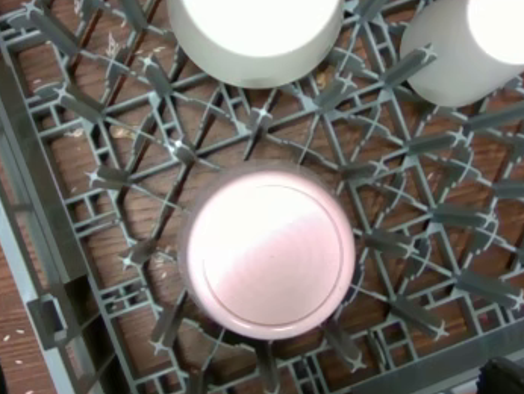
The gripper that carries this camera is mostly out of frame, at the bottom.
**What is the lateral distance, with direction, from the gripper tips to the white cup at (491, 25)? Roughly is fine.**
right: 13 cm

**How far vertically does the white cup at (491, 25) sit from the gripper's forward line, in the gripper's own frame? Roughly is fine.**
up: 5 cm

**how far is the white cup at (491, 25) in front of gripper along the direction its pointing
Roughly is fine.**
21 cm

